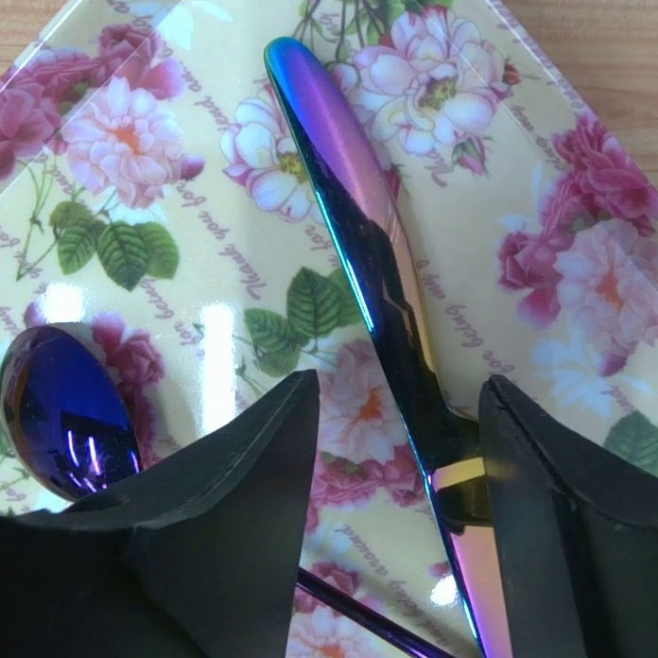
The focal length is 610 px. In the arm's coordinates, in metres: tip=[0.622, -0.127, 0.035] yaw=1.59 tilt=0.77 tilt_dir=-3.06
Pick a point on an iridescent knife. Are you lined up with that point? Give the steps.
Iridescent knife: at (347, 179)
Where the gripper would land if lowered straight down: (398, 385)
Gap right in the image ≈ -0.011 m
Gap up in the image ≈ 0.049 m
Image right, in the arm's axes = (cos(yaw), sin(yaw)) = (cos(1.59), sin(1.59)) = (-0.019, 1.000)
Image up, in the arm's axes = (-sin(yaw), cos(yaw)) = (-1.000, -0.019)
Move = gap right × image right + gap up × image up = -0.011 × (-0.019, 1.000) + 0.049 × (-1.000, -0.019) = (-0.049, -0.012) m
New position = tip + move = (0.622, -0.127) + (-0.049, -0.012) = (0.573, -0.139) m
Distance to move = √((-0.049)² + (-0.012)²) = 0.050 m
Lined up (within 0.02 m)? 0.050 ≥ 0.02, so no
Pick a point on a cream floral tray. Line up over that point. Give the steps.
Cream floral tray: at (103, 210)
Where the gripper would land if lowered straight down: (398, 385)
Gap right in the image ≈ -0.077 m
Gap up in the image ≈ 0.043 m
Image right, in the arm's axes = (cos(yaw), sin(yaw)) = (cos(1.59), sin(1.59)) = (-0.019, 1.000)
Image up, in the arm's axes = (-sin(yaw), cos(yaw)) = (-1.000, -0.019)
Move = gap right × image right + gap up × image up = -0.077 × (-0.019, 1.000) + 0.043 × (-1.000, -0.019) = (-0.042, -0.078) m
New position = tip + move = (0.622, -0.127) + (-0.042, -0.078) = (0.580, -0.205) m
Distance to move = √((-0.042)² + (-0.078)²) = 0.089 m
Lined up to begin with (within 0.02 m)? 0.089 ≥ 0.02, so no
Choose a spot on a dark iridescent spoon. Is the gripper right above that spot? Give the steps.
Dark iridescent spoon: at (65, 418)
Where the gripper would land if lowered straight down: (398, 385)
Gap right in the image ≈ -0.082 m
Gap up in the image ≈ -0.008 m
Image right, in the arm's axes = (cos(yaw), sin(yaw)) = (cos(1.59), sin(1.59)) = (-0.019, 1.000)
Image up, in the arm's axes = (-sin(yaw), cos(yaw)) = (-1.000, -0.019)
Move = gap right × image right + gap up × image up = -0.082 × (-0.019, 1.000) + (-0.008) × (-1.000, -0.019) = (0.010, -0.082) m
New position = tip + move = (0.622, -0.127) + (0.010, -0.082) = (0.632, -0.209) m
Distance to move = √(0.010² + (-0.082)²) = 0.083 m
Lined up (within 0.02 m)? 0.083 ≥ 0.02, so no
